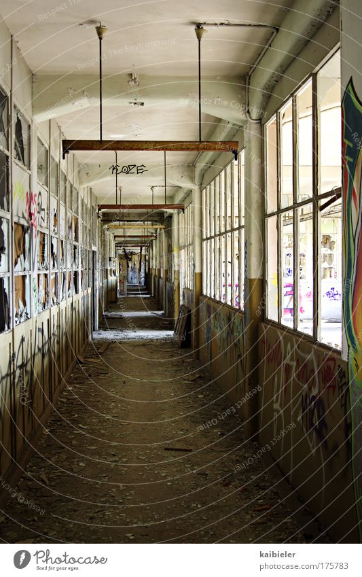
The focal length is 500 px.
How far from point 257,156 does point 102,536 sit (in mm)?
3852

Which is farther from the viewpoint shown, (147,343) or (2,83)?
(147,343)

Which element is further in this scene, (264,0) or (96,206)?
(96,206)

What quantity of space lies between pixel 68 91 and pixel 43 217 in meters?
1.44

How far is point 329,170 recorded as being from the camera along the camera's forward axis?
385 centimetres

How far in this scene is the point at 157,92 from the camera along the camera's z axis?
215 inches

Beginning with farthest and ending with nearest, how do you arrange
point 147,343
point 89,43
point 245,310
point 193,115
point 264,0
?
1. point 147,343
2. point 193,115
3. point 245,310
4. point 89,43
5. point 264,0

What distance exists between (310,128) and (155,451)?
11.3 feet

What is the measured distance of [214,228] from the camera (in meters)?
8.53

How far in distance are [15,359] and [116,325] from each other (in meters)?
11.4

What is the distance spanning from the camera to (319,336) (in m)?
3.59

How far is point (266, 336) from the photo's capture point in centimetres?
499

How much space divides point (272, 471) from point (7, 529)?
7.40 ft

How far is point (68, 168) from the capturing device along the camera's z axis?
834 centimetres

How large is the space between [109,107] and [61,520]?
4894 mm

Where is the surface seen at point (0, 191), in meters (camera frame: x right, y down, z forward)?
(-1.43, -0.77, 3.98)

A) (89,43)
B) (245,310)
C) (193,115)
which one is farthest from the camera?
(193,115)

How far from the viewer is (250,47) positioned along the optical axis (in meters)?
4.72

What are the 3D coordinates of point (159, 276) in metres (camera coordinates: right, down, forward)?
(-0.96, -0.53, 22.98)

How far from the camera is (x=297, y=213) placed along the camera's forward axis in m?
4.12

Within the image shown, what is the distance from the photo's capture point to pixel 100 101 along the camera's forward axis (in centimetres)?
534

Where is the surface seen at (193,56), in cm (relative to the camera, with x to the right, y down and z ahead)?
(12, -228, 495)

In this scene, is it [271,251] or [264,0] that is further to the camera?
[271,251]
